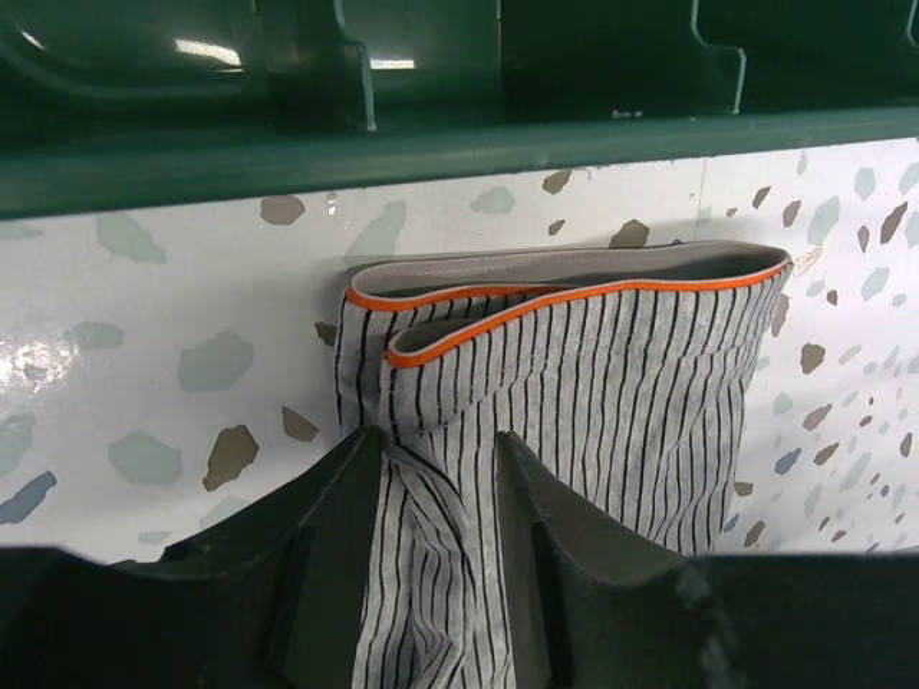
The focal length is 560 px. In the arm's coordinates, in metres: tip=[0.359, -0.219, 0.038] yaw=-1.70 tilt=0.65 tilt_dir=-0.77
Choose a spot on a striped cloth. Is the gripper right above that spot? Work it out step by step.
Striped cloth: pixel (613, 358)
Going straight down, the gripper lands at: (428, 430)
Offset right in the image: about 0.064 m
Offset up in the image: about 0.010 m
Image right, in the arm's axes = (cos(yaw), sin(yaw)) = (cos(-1.70), sin(-1.70)) = (-0.129, -0.992)
Image up, in the arm's axes = (-sin(yaw), cos(yaw)) = (0.992, -0.129)
Move = offset right * image right + offset up * image up = 0.064 * (-0.129, -0.992) + 0.010 * (0.992, -0.129) = (0.002, -0.065) m
Target = tip + move = (0.359, -0.219) + (0.002, -0.065) = (0.361, -0.284) m
Length of the move = sqrt(0.002^2 + (-0.065)^2) = 0.065 m
Lined up (within 0.02 m)? 0.065 >= 0.02, so no
